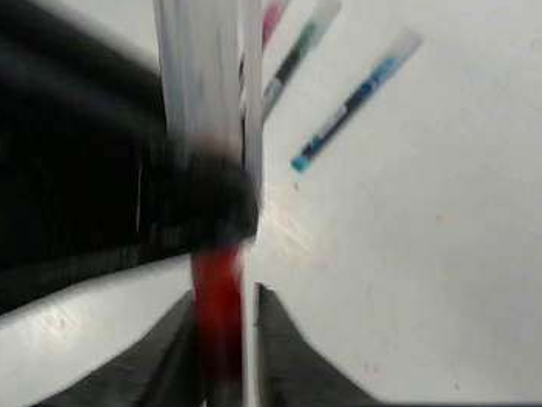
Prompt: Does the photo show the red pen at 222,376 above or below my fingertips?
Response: below

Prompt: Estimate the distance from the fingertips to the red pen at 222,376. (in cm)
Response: 2.9 centimetres

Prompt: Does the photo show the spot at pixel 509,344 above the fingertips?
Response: no

